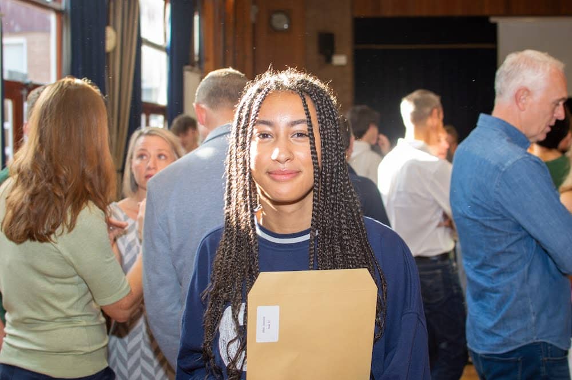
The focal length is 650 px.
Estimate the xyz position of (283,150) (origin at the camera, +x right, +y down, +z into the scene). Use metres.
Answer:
(0.00, -0.08, 1.24)

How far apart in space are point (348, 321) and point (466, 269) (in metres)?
1.21

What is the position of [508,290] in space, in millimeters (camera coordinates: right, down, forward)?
(701, 318, 2041)

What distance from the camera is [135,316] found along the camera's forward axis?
2.49 meters

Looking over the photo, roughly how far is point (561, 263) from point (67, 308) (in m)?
1.47

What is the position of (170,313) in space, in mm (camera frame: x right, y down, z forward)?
(-360, 386, 2023)

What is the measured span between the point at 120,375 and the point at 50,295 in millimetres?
729

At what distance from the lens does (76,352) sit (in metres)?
1.89

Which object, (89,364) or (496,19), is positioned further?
(496,19)

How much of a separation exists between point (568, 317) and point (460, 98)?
9607mm

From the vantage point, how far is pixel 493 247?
2.05 m

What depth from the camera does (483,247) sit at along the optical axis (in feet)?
6.85

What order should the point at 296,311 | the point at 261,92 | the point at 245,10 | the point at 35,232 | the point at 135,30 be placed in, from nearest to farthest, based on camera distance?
1. the point at 296,311
2. the point at 261,92
3. the point at 35,232
4. the point at 135,30
5. the point at 245,10

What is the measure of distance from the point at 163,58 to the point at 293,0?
3.16 meters

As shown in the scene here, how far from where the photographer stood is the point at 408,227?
3475 mm

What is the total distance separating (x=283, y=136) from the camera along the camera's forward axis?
1262mm

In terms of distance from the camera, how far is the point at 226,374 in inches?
49.6

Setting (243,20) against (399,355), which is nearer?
(399,355)

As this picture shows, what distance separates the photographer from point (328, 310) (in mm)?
1114

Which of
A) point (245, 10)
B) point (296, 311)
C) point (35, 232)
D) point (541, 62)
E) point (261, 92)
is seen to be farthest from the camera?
point (245, 10)

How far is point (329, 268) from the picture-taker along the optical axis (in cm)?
125

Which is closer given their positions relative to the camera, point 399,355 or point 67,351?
point 399,355

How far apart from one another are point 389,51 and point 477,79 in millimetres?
1594
